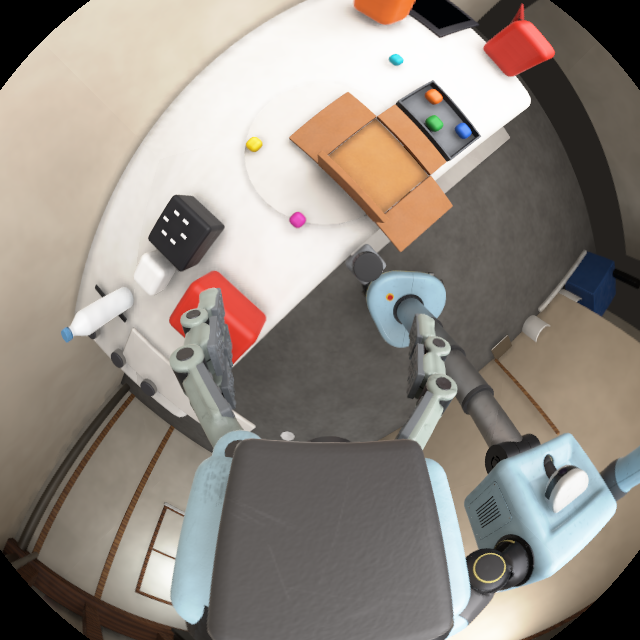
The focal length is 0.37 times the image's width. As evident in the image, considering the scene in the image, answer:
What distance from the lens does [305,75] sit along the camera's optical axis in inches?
13.45

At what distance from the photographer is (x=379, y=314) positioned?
4.410 feet

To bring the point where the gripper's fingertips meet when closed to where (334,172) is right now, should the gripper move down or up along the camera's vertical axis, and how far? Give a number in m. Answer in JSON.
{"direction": "up", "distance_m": 0.275}

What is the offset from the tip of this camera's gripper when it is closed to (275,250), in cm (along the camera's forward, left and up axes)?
(38.3, 10.3, 16.3)

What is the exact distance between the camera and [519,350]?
1.592 m

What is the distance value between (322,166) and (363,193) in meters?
0.118

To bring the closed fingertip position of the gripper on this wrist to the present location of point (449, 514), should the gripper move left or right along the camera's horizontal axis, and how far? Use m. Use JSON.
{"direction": "right", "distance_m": 0.030}

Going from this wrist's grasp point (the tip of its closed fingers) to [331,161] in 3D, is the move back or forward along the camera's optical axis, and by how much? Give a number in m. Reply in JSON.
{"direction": "forward", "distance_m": 0.215}

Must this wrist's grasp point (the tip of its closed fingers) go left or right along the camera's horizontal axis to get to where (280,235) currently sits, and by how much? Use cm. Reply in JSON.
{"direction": "left", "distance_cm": 9.0}

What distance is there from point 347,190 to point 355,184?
6.1 cm

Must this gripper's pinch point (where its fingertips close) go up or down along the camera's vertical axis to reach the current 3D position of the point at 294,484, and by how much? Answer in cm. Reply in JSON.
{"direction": "down", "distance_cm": 2.2}

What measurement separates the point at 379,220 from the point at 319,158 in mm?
167

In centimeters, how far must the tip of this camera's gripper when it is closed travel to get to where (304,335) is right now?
156.1

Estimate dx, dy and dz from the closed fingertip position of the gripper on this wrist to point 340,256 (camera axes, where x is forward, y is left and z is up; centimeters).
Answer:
(39.7, -4.8, 15.0)

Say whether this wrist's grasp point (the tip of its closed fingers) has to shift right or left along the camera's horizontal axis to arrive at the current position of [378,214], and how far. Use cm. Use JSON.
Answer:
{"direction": "right", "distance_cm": 10.8}

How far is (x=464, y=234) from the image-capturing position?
1367 mm

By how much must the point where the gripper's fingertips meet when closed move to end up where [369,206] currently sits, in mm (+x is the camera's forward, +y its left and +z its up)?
(250, -91, 210)

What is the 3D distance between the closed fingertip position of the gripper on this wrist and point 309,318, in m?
1.499

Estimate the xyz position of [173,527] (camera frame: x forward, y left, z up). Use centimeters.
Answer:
(135.5, 142.7, -202.2)

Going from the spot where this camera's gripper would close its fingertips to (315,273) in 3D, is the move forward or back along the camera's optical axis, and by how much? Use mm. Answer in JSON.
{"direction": "forward", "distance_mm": 410}
